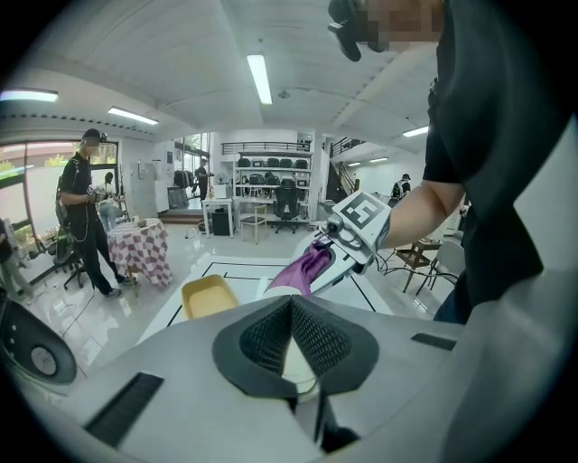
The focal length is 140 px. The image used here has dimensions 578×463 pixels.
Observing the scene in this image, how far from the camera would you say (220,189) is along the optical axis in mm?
2636

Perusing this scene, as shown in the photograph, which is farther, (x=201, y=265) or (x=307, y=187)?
(x=307, y=187)

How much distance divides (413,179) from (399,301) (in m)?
5.537

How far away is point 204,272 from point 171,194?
19.834 ft

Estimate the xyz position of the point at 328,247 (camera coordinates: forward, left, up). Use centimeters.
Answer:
(21.8, -6.0, -2.4)

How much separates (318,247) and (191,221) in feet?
15.026

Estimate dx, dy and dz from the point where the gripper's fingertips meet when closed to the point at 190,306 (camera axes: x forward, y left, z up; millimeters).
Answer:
(190, 287, -149)

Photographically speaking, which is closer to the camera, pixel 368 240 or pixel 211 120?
pixel 368 240

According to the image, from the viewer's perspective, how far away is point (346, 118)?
9.406ft

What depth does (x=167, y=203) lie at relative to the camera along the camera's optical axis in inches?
162.06

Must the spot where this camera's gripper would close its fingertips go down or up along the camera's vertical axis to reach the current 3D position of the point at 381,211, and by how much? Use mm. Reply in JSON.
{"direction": "up", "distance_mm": 87}

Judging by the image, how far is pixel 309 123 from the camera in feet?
11.640

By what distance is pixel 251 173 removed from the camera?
3.706 metres

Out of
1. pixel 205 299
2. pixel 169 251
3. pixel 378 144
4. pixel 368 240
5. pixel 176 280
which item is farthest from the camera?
pixel 378 144

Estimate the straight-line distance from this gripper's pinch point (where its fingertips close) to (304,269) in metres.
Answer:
0.085

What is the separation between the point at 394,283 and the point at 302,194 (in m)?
3.398

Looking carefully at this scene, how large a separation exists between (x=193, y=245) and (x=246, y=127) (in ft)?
12.056

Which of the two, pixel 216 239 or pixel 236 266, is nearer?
pixel 236 266

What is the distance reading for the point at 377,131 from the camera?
350.2cm

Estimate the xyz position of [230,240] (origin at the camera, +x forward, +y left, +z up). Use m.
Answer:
(2.722, 1.268, -0.177)

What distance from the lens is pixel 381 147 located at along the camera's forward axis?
4767mm

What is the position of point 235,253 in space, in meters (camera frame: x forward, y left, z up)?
(2.272, 0.978, -0.369)

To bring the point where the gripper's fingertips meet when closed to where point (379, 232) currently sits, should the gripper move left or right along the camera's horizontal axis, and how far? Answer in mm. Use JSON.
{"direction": "right", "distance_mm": 121}

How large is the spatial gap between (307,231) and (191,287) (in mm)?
3402

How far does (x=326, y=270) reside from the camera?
0.638 ft

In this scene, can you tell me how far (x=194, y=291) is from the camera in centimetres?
33.9

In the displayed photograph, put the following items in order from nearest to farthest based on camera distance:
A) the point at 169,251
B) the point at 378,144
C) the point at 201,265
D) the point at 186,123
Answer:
1. the point at 201,265
2. the point at 169,251
3. the point at 186,123
4. the point at 378,144
